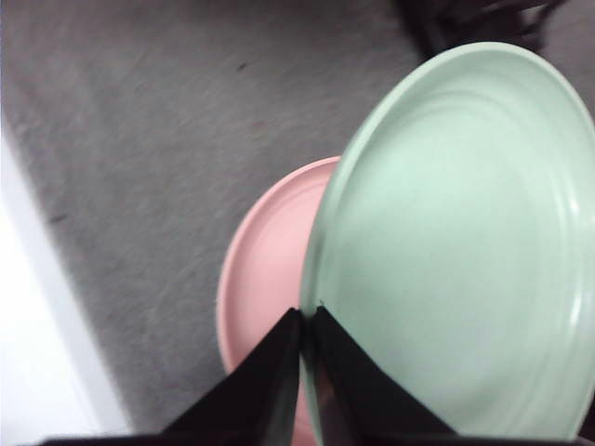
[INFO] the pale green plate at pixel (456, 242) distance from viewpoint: 16.8 cm
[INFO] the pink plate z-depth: 28.3 cm
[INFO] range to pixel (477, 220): 17.3 cm
